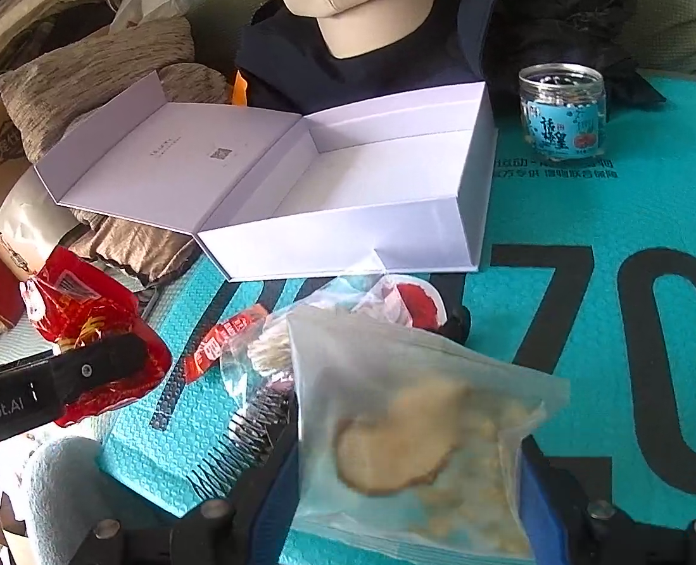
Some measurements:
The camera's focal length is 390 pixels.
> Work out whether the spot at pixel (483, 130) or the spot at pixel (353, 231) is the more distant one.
the spot at pixel (483, 130)
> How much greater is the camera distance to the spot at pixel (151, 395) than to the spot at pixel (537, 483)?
around 0.20 m
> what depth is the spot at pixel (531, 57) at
around 0.34 m
